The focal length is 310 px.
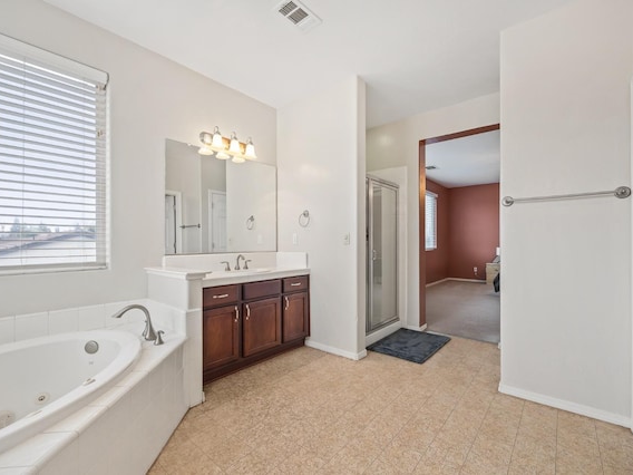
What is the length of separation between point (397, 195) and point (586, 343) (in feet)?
8.10

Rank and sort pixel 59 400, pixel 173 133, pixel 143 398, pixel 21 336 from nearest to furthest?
pixel 59 400
pixel 143 398
pixel 21 336
pixel 173 133

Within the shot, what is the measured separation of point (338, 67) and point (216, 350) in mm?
2626

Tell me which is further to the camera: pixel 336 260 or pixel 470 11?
pixel 336 260

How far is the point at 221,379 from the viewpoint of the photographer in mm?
2559

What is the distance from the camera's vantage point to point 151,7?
7.03 ft

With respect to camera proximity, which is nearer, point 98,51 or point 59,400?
point 59,400

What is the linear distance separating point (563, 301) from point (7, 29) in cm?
391

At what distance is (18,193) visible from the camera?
205 centimetres

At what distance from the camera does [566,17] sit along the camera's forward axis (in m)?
1.99

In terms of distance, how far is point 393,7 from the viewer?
6.74 feet

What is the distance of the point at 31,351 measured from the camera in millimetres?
1861

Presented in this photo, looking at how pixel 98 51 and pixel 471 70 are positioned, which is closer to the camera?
pixel 98 51

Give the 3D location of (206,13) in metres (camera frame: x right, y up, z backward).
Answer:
(-0.75, 1.54, -2.19)

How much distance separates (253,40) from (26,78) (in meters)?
1.51

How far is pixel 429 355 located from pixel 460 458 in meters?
1.45

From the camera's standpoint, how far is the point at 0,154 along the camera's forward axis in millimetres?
1982

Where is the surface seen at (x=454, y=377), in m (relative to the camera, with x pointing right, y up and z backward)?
(1.13, -1.14, -2.51)

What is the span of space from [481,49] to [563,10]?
1.83 feet

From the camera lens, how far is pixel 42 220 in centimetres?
213

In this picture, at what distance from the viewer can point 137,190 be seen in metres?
2.54

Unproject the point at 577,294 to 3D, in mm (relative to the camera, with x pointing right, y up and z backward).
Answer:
(1684, -370, -1942)

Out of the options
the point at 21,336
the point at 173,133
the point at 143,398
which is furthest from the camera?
the point at 173,133
